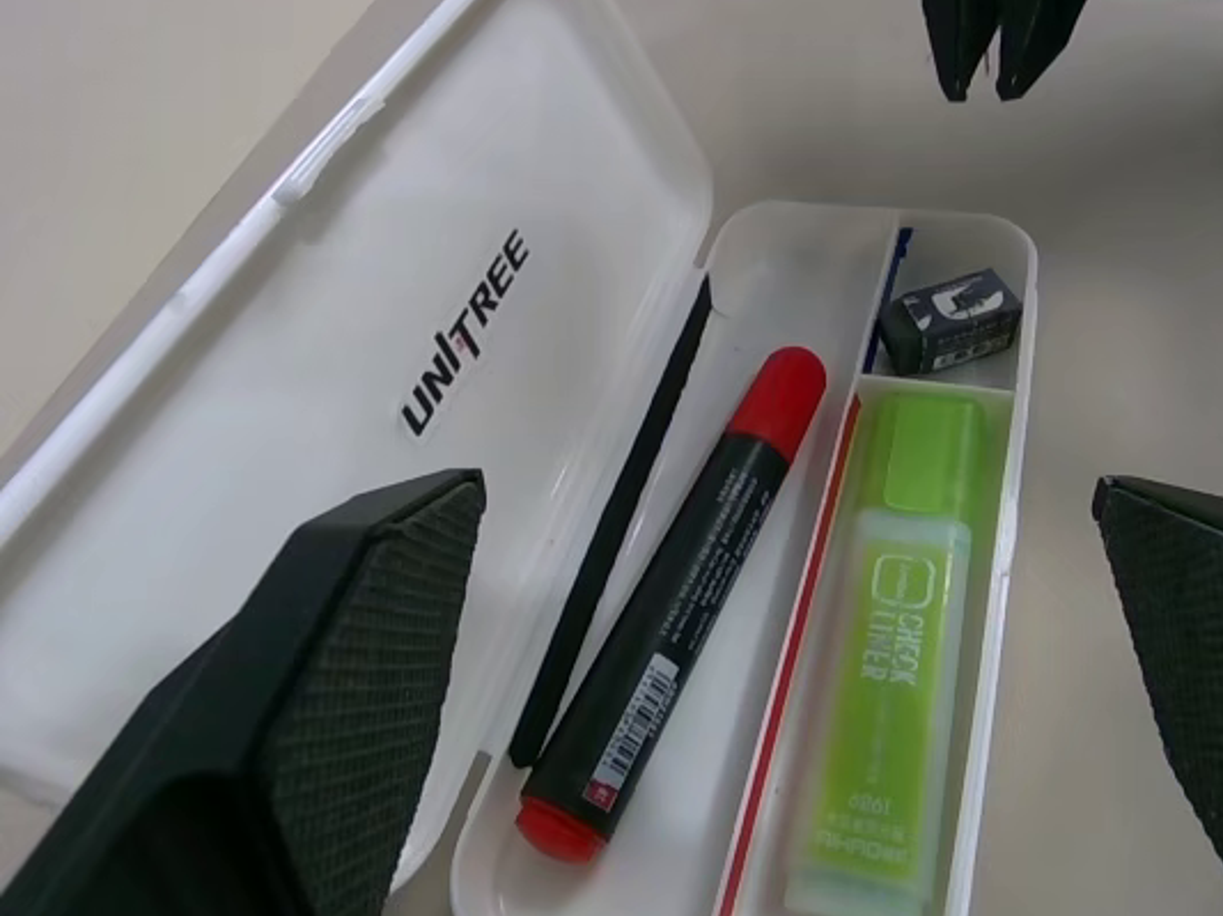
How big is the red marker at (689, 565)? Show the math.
Real span ~ 13.6 cm
Edges: (546, 853), (797, 350)
Span in the image = sqrt((797 - 546)**2 + (853 - 350)**2) = 562 px
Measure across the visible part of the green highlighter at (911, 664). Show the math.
Real span ~ 2.5 cm
Edges: (837, 653), (955, 671)
Span in the image = sqrt((955 - 837)**2 + (671 - 653)**2) = 119 px
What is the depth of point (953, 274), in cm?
25.9
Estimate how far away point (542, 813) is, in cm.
18.3
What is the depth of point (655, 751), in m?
0.204
